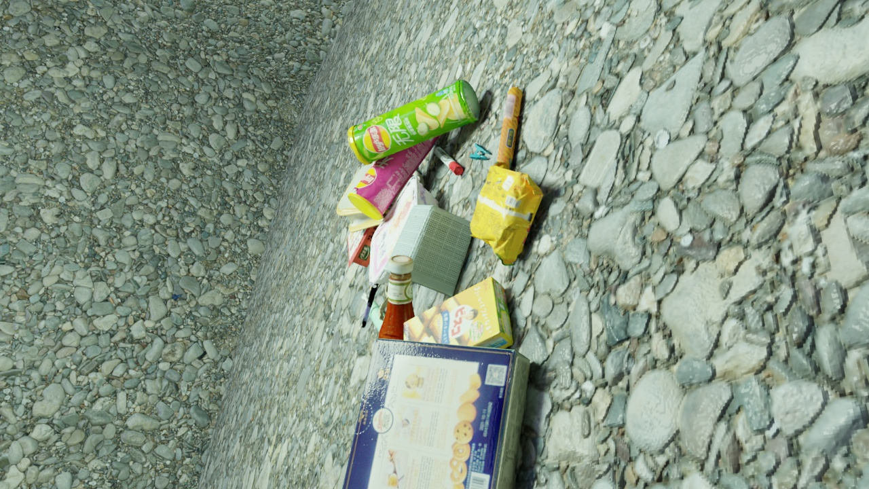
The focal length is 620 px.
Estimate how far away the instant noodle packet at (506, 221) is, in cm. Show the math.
Edges: (527, 174), (497, 256)
True size across the view ≈ 10.8 cm
Apparent size = √((527 − 497)² + (256 − 174)²) = 87 px
Distance from the camera = focal length × true size ÷ apparent size = 620 × 10.8 ÷ 87 = 77.0 cm
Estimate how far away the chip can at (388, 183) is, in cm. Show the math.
Edges: (436, 137), (377, 220)
True size across the view ≈ 18.2 cm
Apparent size = √((436 − 377)² + (220 − 137)²) = 102 px
Distance from the camera = focal length × true size ÷ apparent size = 620 × 18.2 ÷ 102 = 110.6 cm
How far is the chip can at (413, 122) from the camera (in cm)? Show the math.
Edges: (351, 149), (477, 96)
True size across the view ≈ 22.6 cm
Apparent size = √((477 − 351)² + (149 − 96)²) = 137 px
Distance from the camera = focal length × true size ÷ apparent size = 620 × 22.6 ÷ 137 = 102.3 cm
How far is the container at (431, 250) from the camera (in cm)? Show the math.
Edges: (446, 210), (418, 284)
True size across the view ≈ 11.4 cm
Apparent size = √((446 − 418)² + (284 − 210)²) = 79 px
Distance from the camera = focal length × true size ÷ apparent size = 620 × 11.4 ÷ 79 = 89.5 cm
